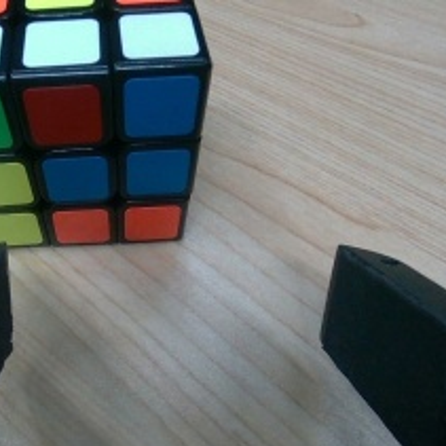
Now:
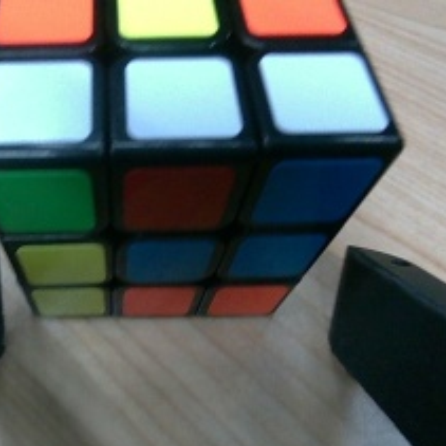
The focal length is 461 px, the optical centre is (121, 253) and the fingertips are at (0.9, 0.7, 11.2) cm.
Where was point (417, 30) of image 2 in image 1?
[314, 27]
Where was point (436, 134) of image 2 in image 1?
[325, 104]
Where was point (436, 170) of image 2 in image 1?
[322, 130]
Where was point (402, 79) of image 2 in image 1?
[299, 64]
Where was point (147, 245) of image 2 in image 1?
[55, 161]
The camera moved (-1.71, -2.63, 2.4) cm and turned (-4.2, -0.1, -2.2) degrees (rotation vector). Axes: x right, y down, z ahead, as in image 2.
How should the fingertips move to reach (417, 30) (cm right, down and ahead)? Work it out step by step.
Match in image 1: (314, 27)
Lens distortion: small
With the camera's turn undone = (314, 27) rotated by (4.2, 0.1, 2.2) degrees = (332, -9)
Parallax in x = 332 - 417 = -85 px
Pixels from centre = 332 - 121 = 211 px
Depth = (focal length * move right - pixels from centre * move ahead) / parallax = (461 * (-1.71) - 211 * 2.4) / (-85) = (-788.31 - 506.4) / (-85) = -1294.71 / (-85) = 15.2 cm
Right of the camera = (x - centre x) * depth / focal length = (417 - 121) * 15.2 / 461 = 9.8 cm
Down from the camera = (y - centre y) * depth / focal length = (30 - 253) * 15.2 / 461 = -7.4 cm
From the fingertips = (right, down, depth) - fingertips = (9.8, -7.4, 15.2) - (0.9, 0.7, 11.2) = (8.9, -8.1, 4.0) cm
Between the fingers? no
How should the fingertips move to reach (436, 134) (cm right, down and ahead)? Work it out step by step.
Match in image 1: (325, 104)
Lens distortion: small
With the camera's turn undone = (325, 104) rotated by (4.2, 0.1, 2.2) degrees = (338, 74)
Parallax in x = 338 - 436 = -98 px
Pixels from centre = 338 - 121 = 217 px
Depth = (focal length * move right - pixels from centre * move ahead) / parallax = (461 * (-1.71) - 217 * 2.4) / (-98) = (-788.31 - 520.8) / (-98) = -1309.11 / (-98) = 13.4 cm
Right of the camera = (x - centre x) * depth / focal length = (436 - 121) * 13.4 / 461 = 9.2 cm
Down from the camera = (y - centre y) * depth / focal length = (134 - 253) * 13.4 / 461 = -3.5 cm
From the fingertips = (right, down, depth) - fingertips = (9.2, -3.5, 13.4) - (0.9, 0.7, 11.2) = (8.3, -4.2, 2.2) cm
Between the fingers? no
